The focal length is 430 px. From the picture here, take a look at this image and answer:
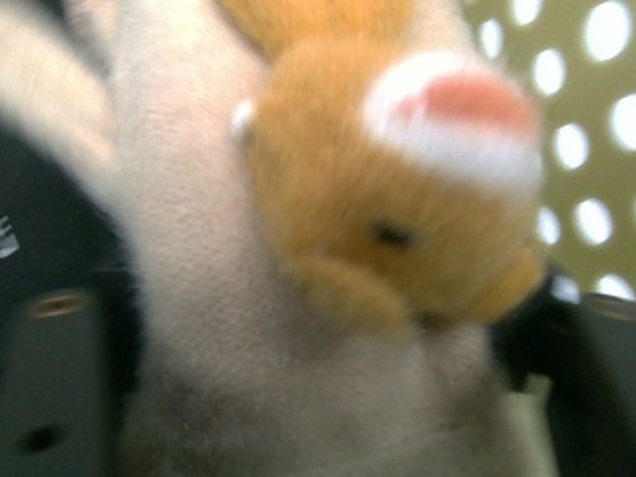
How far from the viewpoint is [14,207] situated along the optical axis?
0.091 meters

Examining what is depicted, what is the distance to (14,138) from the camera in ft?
0.284

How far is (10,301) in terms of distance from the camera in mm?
89

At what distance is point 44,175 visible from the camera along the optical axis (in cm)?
9.0

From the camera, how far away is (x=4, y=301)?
0.089 metres

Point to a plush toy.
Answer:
[338, 229]
